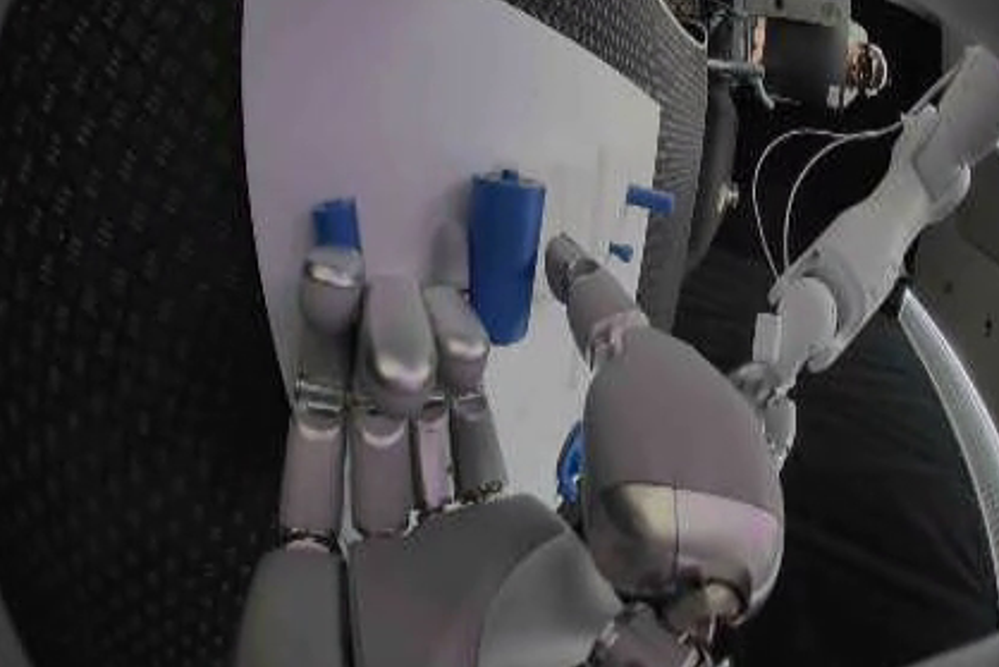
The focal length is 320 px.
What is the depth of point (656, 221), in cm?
40.5
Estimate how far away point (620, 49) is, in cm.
23.0
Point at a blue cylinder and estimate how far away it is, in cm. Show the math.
Position in the image: (505, 228)
Edge pixels: (469, 254), (535, 259)
Apparent size = √((535 − 469)² + (259 − 254)²) = 66 px
Real size ≈ 2.8 cm
Depth = focal length × real size / apparent size = 320 × 2.8 / 66 = 13.6 cm
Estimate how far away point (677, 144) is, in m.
0.42
